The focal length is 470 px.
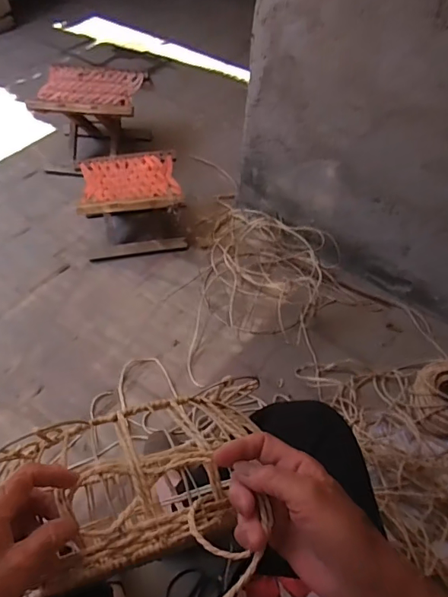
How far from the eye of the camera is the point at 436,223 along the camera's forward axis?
1180mm

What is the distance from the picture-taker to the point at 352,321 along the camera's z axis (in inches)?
50.79

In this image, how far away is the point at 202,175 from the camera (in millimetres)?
1682

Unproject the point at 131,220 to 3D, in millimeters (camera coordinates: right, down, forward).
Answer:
(-289, -233, 1472)

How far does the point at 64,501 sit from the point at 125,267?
41.02 inches

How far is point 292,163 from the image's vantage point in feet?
4.289

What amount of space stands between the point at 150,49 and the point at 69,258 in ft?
4.781

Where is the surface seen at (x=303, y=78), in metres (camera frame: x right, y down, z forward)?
(0.172, -0.483, 1.145)

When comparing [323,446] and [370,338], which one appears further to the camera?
[370,338]

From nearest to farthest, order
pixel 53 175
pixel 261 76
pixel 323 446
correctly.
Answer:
pixel 323 446 → pixel 261 76 → pixel 53 175

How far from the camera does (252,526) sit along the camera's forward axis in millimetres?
317

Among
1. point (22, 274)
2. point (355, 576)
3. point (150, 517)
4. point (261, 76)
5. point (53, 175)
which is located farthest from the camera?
point (53, 175)

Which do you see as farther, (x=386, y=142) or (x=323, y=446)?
(x=386, y=142)

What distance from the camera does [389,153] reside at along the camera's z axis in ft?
3.737

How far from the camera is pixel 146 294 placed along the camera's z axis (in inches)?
51.04

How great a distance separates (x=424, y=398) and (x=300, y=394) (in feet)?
0.860

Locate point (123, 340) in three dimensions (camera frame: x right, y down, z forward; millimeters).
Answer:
(-255, 108, 1163)

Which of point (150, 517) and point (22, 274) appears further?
point (22, 274)

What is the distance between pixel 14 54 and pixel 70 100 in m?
1.077

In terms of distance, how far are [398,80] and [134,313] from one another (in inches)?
30.67

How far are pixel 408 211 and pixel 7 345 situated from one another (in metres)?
1.016

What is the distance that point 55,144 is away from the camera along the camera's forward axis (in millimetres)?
1823

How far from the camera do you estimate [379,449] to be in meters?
0.963
